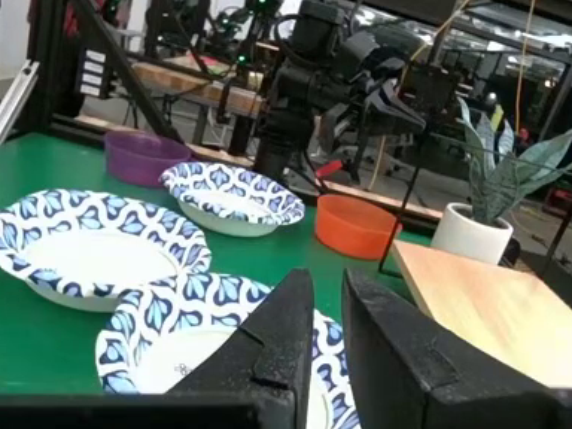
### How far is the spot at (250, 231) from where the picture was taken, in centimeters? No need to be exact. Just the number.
60

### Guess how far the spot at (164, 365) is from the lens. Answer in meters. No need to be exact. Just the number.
0.34

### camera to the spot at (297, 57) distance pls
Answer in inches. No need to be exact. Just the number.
26

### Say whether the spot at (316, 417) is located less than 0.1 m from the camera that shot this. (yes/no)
no

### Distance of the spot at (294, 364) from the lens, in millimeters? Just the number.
65

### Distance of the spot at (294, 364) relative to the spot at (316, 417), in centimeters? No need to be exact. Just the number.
29

